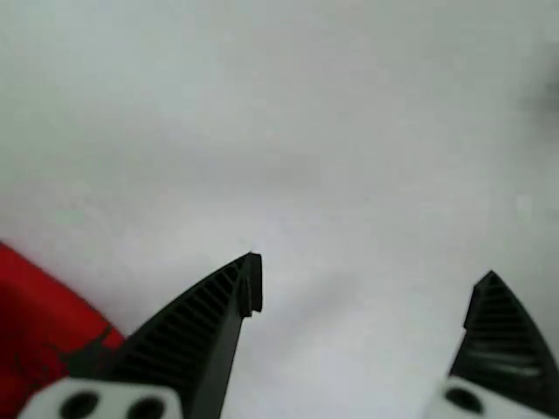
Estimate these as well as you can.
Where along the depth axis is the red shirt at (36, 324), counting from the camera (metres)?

0.170 m

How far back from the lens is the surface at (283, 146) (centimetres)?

15.4 cm

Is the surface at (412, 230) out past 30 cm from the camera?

no

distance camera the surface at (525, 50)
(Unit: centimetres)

13.7 cm

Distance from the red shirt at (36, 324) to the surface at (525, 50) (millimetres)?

218 mm

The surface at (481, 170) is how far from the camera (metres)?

0.159 m

